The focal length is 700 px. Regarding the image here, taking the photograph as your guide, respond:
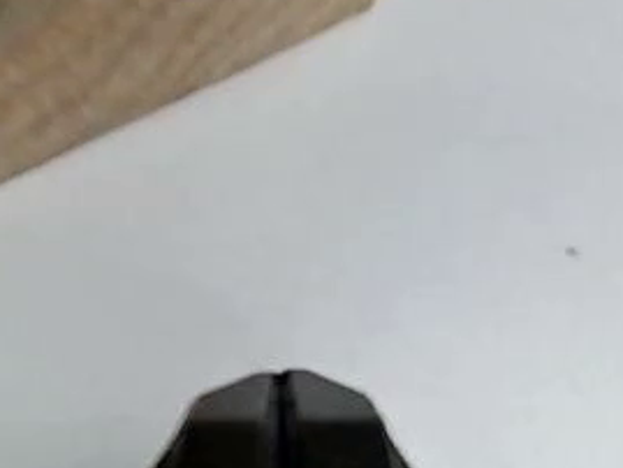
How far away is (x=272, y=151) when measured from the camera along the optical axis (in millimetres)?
129

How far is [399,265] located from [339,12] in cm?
5.4

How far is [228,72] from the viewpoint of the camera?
0.14 m

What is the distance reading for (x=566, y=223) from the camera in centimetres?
12.5

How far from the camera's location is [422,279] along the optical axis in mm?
118

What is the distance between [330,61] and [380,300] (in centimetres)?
4.9

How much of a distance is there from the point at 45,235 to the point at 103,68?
3.0cm

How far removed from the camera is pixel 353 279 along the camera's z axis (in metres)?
0.12

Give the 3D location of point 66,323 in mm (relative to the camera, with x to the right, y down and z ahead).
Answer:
(-39, 14, 110)

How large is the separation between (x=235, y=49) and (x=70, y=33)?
3.1 centimetres

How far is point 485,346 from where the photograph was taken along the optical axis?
0.11 meters

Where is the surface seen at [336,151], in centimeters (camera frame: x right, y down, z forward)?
(0.4, -1.4, 13.0)

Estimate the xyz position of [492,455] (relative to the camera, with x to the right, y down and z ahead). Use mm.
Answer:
(27, 33, 103)

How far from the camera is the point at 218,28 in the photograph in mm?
133

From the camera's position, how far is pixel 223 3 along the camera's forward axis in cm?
13.1

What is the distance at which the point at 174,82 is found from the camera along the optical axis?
0.13 m
